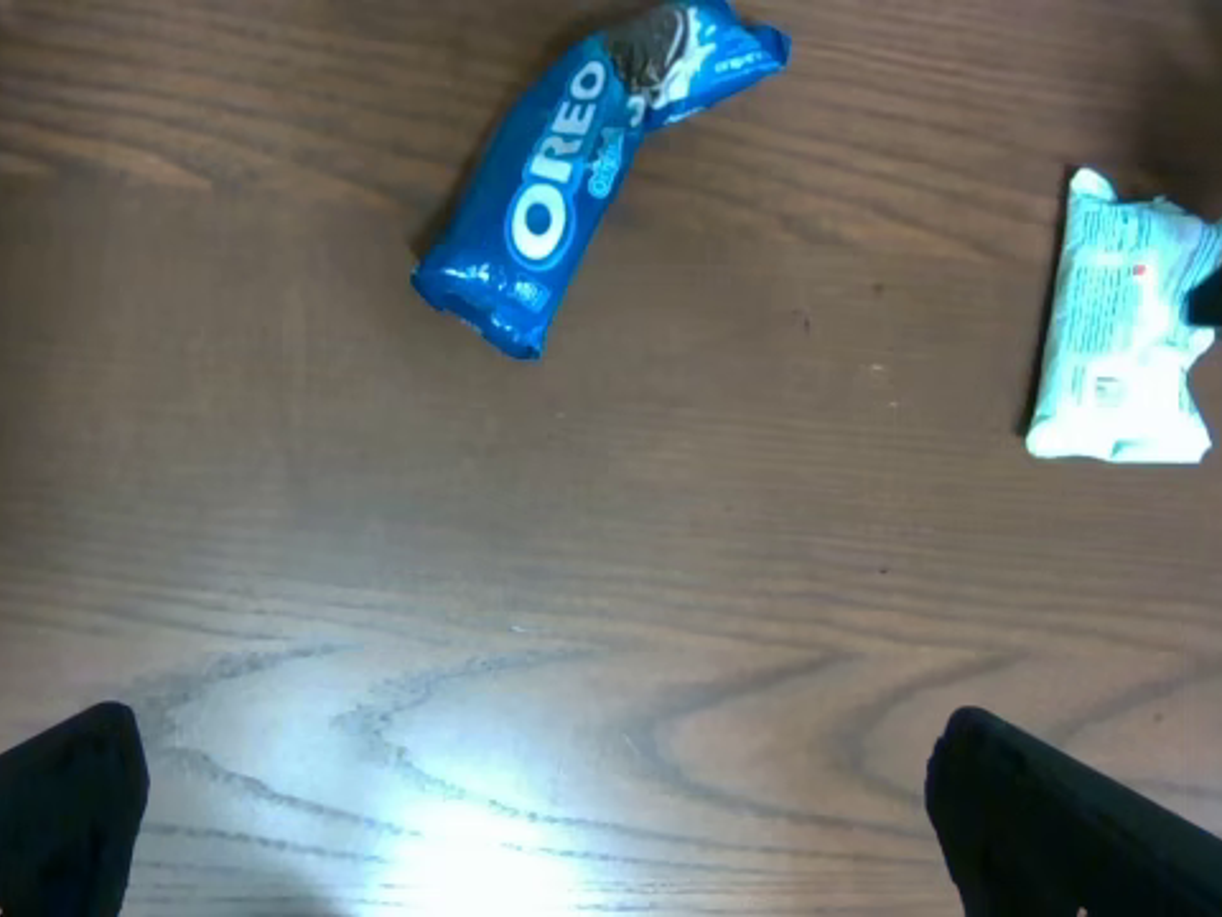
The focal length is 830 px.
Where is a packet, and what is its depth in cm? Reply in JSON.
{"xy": [1118, 416], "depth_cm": 38.8}
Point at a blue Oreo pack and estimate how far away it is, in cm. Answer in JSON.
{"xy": [647, 72], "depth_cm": 31.7}
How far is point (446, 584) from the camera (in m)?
0.347
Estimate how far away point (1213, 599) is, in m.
0.397
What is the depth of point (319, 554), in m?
0.340
